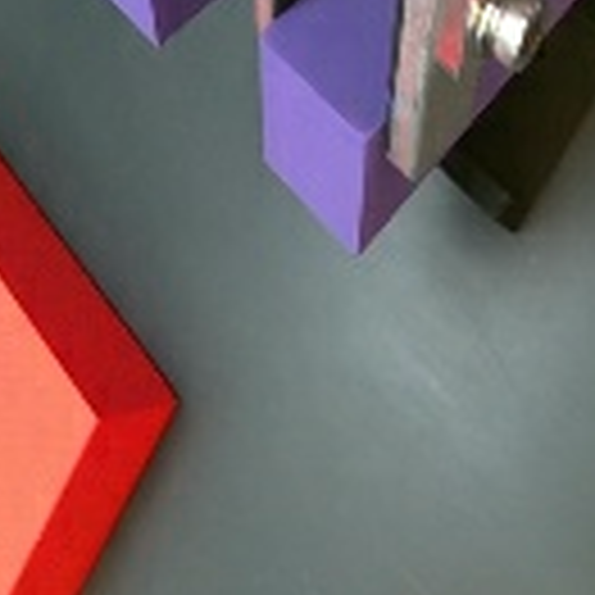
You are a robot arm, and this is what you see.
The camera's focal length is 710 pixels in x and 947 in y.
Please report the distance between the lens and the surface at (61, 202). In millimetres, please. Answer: 318
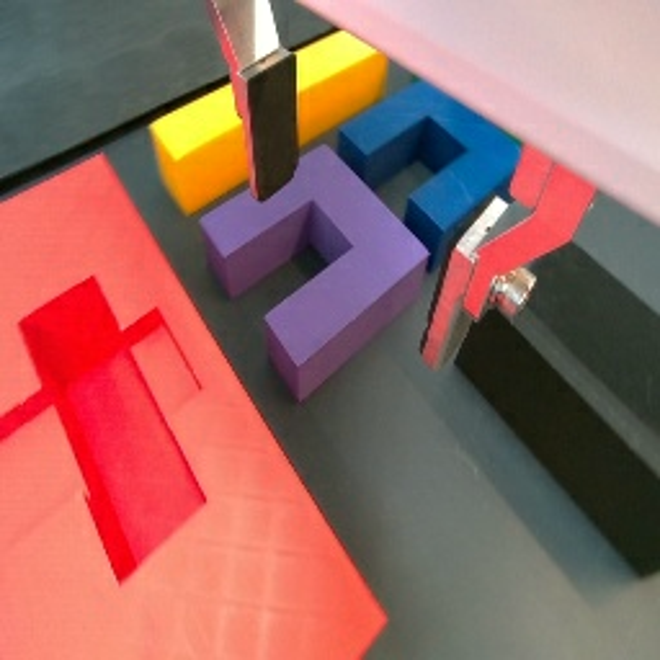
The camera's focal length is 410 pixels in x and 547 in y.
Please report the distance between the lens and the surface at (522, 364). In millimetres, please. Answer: 202
